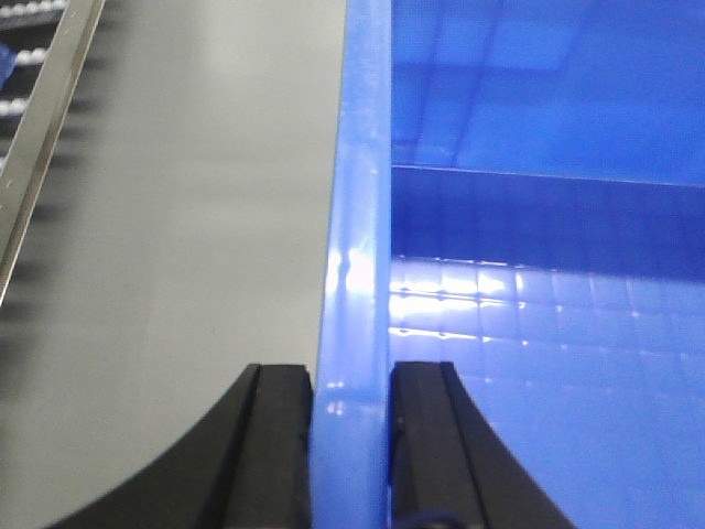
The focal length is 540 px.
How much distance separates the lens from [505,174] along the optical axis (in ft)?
1.08

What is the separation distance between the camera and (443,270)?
309 millimetres

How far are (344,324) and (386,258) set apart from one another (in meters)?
0.03

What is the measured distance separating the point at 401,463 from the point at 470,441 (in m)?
0.01

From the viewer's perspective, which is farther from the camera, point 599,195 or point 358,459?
point 599,195

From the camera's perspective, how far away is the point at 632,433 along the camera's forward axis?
267mm

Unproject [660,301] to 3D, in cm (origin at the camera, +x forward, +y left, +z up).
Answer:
(30.4, -17.7, -3.2)

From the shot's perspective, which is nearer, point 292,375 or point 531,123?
point 292,375

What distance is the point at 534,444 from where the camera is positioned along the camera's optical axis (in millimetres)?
263

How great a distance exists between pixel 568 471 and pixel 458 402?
197 mm

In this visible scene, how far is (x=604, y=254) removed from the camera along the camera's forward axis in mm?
316

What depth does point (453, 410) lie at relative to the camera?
9.8 cm

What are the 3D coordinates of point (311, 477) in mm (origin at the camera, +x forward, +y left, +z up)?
(99, 5, -42)

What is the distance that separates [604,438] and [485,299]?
86 mm

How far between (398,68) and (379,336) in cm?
17.8

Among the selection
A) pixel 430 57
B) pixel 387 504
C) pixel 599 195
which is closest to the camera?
pixel 387 504

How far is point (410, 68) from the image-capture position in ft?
0.88

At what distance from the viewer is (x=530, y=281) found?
0.31 metres

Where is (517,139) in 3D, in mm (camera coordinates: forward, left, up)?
(307, -99, 58)

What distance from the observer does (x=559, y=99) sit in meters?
0.28

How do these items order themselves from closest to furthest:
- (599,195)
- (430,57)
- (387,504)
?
1. (387,504)
2. (430,57)
3. (599,195)

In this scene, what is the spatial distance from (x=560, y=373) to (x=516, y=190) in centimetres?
10.9
